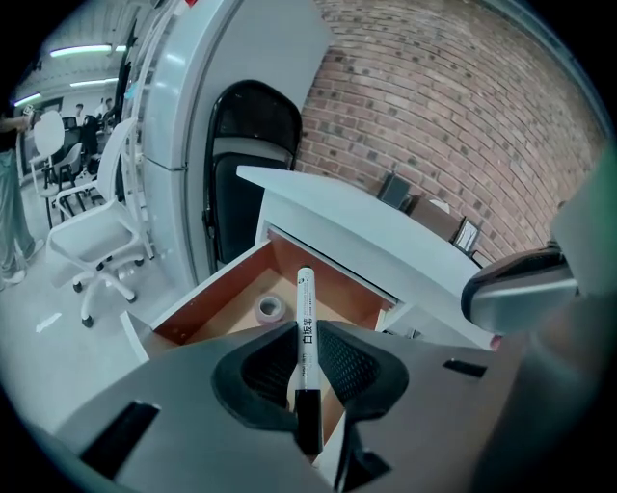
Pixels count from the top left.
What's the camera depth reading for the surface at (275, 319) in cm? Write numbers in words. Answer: Twenty-six centimetres
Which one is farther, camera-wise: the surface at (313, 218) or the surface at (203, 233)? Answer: The surface at (203, 233)
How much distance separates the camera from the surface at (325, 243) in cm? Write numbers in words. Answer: Twenty-four centimetres
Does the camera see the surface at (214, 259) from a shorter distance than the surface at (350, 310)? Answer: No
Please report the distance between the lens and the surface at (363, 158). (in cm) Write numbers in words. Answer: Sixty centimetres
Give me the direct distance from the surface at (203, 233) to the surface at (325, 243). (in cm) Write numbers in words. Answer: Forty-four centimetres
